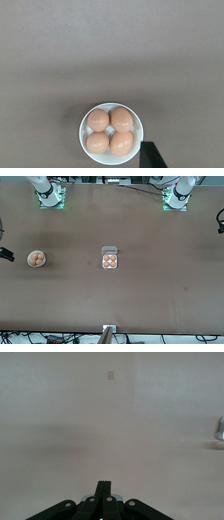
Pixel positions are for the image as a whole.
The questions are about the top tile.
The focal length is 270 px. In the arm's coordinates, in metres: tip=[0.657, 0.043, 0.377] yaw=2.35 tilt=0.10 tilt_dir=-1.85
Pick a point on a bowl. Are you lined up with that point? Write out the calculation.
Bowl: at (111, 159)
Where the gripper would land: (83, 72)
Gap right in the picture ≈ 0.051 m
Gap up in the picture ≈ -0.162 m
Picture right, in the arm's axes = (cos(yaw), sin(yaw)) = (cos(2.35), sin(2.35)) = (-0.703, 0.711)
Picture up, in the arm's axes = (-sin(yaw), cos(yaw)) = (-0.711, -0.703)
Move = gap right · picture right + gap up · picture up = 0.051 · (-0.703, 0.711) + (-0.162) · (-0.711, -0.703) = (0.079, 0.150) m
Target = tip + move = (0.657, 0.043) + (0.079, 0.150) = (0.736, 0.193) m
Distance to move = √(0.079² + 0.150²) = 0.170 m
Lined up (within 0.02 m)? 0.170 ≥ 0.02, so no
